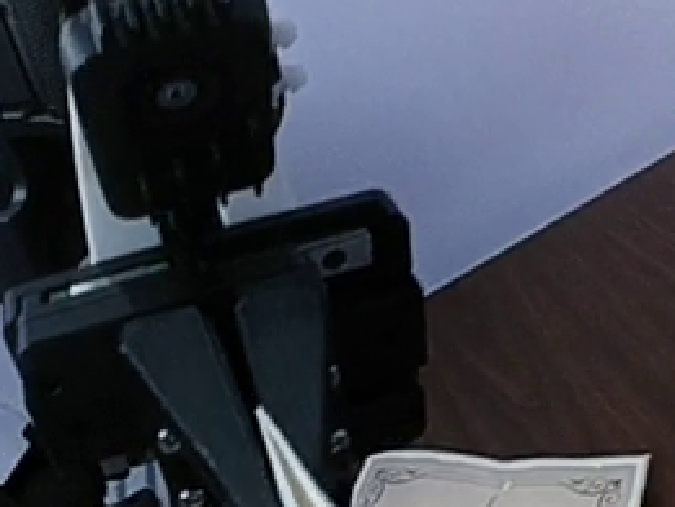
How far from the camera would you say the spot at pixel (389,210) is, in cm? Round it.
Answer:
22 cm
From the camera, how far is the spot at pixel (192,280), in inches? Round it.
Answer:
8 in
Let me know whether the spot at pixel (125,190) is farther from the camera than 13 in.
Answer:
No
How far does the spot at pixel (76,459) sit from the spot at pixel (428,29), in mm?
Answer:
542 mm
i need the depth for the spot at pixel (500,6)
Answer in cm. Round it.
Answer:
68 cm
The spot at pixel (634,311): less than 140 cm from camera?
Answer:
Yes
